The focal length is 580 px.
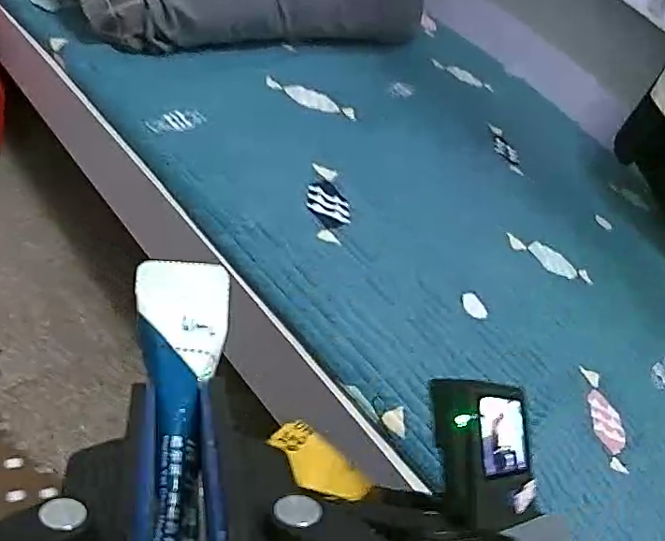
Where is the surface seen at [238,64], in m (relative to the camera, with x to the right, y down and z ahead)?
(-0.161, -0.380, 1.004)

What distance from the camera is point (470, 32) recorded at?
1.585 m

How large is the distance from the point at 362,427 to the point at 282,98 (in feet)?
1.969

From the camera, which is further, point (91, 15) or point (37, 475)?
point (91, 15)

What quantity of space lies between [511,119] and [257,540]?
1363mm

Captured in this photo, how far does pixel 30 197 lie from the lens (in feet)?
3.809

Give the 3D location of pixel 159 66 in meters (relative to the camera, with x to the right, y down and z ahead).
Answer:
(-0.283, -0.351, 0.908)

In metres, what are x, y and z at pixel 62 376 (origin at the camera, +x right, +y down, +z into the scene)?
(-0.467, 0.192, 0.918)

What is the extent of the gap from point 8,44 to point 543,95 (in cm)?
137.6

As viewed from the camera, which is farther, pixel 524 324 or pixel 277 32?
pixel 277 32

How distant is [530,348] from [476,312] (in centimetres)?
9.4

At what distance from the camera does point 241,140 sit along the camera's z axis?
83.8cm

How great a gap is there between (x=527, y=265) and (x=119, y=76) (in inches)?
28.51

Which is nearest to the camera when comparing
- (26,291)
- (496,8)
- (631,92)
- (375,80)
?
(26,291)

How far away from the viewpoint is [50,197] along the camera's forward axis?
46.60 inches

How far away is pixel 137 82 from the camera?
33.61 inches

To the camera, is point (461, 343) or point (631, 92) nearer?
point (461, 343)

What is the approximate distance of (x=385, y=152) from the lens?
97.2 cm

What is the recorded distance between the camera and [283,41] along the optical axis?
45.07 inches

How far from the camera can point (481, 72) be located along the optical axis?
4.775 ft

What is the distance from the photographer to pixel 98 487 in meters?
0.075

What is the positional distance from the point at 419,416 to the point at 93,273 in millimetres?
769

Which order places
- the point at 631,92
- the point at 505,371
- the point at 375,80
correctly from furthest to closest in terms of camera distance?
the point at 631,92 → the point at 375,80 → the point at 505,371
